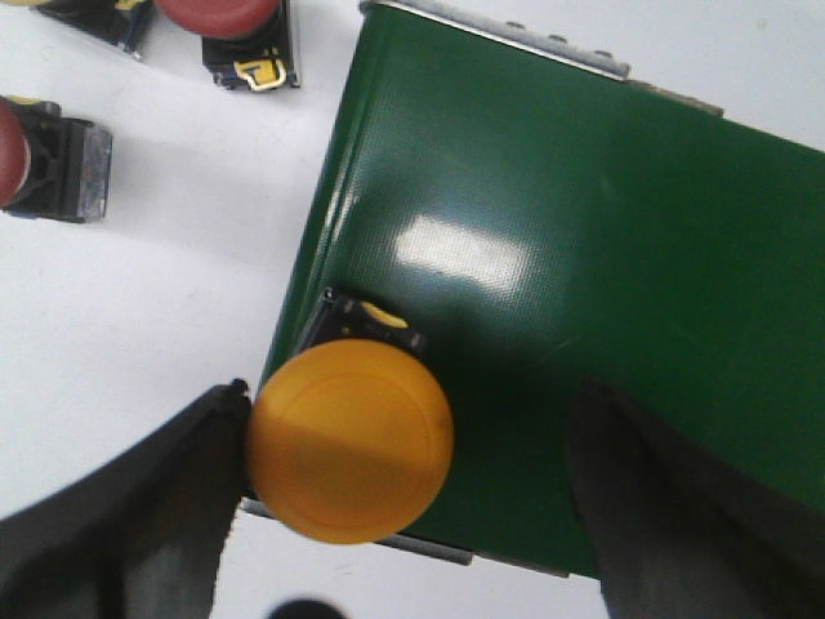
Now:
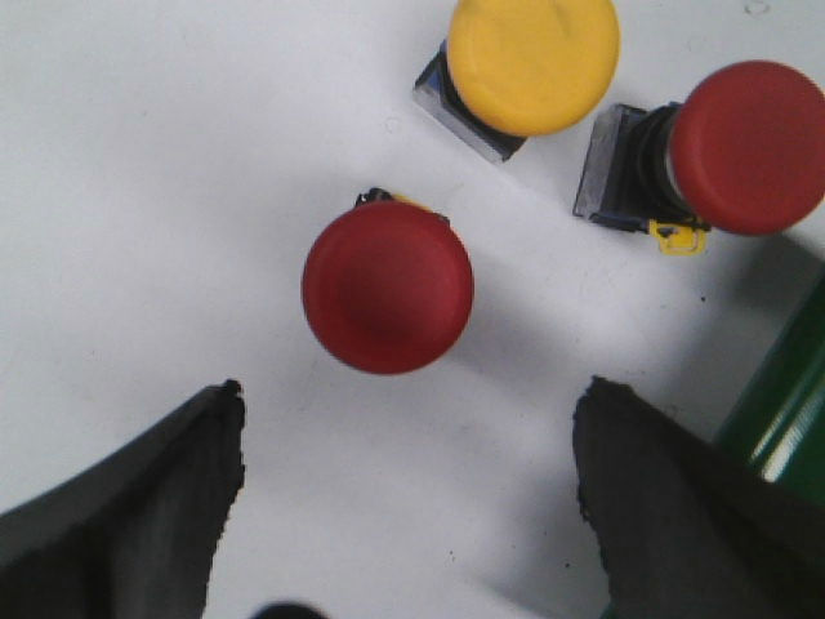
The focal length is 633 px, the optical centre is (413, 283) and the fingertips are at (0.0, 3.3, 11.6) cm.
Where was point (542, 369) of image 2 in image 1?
[243, 230]
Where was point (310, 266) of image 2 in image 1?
out of view
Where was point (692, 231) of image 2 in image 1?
[272, 62]
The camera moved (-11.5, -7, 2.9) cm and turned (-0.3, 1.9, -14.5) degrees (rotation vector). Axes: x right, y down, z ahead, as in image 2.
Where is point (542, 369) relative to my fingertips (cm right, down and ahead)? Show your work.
Match in image 1: (243, 230)
Lens distortion: small
With the camera's turn undone = (243, 230) rotated by (0.3, -1.9, 14.5) degrees = (240, 182)
Shift in x = 240 - 542 = -302 px
Pixels from centre = 240 - 413 = -173 px
Depth = (focal length * move right - pixels from centre * move ahead) / shift = (633 * (-11.5) - (-173) * 2.9) / (-302) = (-7279.5 - (-501.7)) / (-302) = -6777.8 / (-302) = 22.4 cm
Right of the camera = (x - centre x) * depth / focal length = (542 - 413) * 22.4 / 633 = 4.6 cm
Down from the camera = (y - centre y) * depth / focal length = (369 - 283) * 22.4 / 633 = 3.0 cm
From the fingertips = (right, down, depth) - fingertips = (4.6, 3.0, 22.4) - (0.0, 3.3, 11.6) = (4.6, -0.3, 10.8) cm
Would the fingertips close on that exact spot? no
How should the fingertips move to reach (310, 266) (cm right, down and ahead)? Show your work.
Match in image 1: out of view, so can't triangulate
Depth ≈ 13.9 cm
Right of the camera = (x - centre x) * depth / focal length = (310 - 413) * 13.9 / 633 = -2.3 cm
Down from the camera = (y - centre y) * depth / focal length = (266 - 283) * 13.9 / 633 = -0.4 cm
From the fingertips = (right, down, depth) - fingertips = (-2.3, -0.4, 13.9) - (0.0, 3.3, 11.6) = (-2.3, -3.7, 2.3) cm
Would the fingertips close on that exact spot? no
